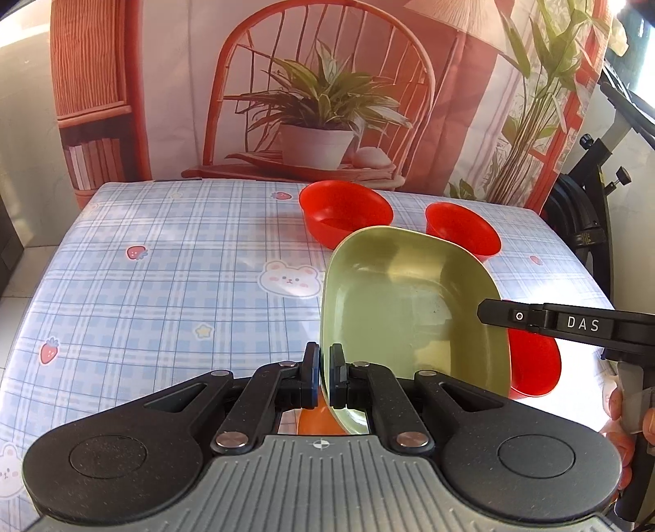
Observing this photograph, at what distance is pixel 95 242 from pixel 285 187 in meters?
0.300

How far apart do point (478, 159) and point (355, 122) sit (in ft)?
1.069

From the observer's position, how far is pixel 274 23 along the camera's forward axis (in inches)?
14.20

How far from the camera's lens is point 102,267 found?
29.8cm

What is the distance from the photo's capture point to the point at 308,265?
0.356 meters

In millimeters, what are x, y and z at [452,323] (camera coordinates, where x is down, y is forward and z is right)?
(33, 202, 93)

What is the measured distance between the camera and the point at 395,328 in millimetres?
188

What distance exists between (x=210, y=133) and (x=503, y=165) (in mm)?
678

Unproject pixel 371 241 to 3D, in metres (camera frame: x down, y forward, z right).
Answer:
(-0.022, 0.196, 0.033)

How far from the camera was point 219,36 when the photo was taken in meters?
0.359

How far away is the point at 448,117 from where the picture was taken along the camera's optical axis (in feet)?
1.774

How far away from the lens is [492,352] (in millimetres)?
185

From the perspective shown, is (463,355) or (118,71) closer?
(463,355)

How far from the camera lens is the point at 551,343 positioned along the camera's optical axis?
0.263 metres

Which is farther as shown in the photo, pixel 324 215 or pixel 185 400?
pixel 324 215

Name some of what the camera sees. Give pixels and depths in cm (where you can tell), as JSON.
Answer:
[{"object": "printed backdrop", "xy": [307, 82], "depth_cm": 45.2}, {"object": "green square plate", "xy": [405, 303], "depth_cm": 19.9}, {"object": "blue plaid cloth", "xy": [164, 278], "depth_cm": 30.5}, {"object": "black stand", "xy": [594, 197]}]

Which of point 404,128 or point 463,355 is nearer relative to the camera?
point 463,355

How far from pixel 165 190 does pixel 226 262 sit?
202 mm
